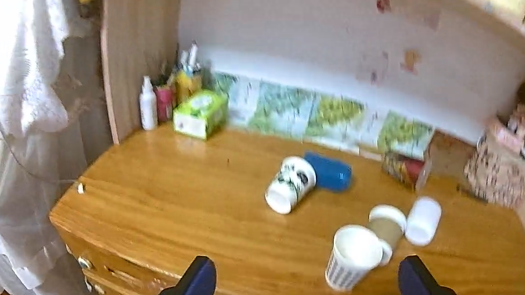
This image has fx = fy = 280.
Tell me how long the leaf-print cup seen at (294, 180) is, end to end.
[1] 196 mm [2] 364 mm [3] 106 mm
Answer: 3
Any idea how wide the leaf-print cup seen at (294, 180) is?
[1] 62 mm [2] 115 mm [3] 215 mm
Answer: 1
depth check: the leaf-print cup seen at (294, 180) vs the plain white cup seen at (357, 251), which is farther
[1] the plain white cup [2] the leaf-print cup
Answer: 2
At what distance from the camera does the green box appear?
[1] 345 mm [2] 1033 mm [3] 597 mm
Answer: 3
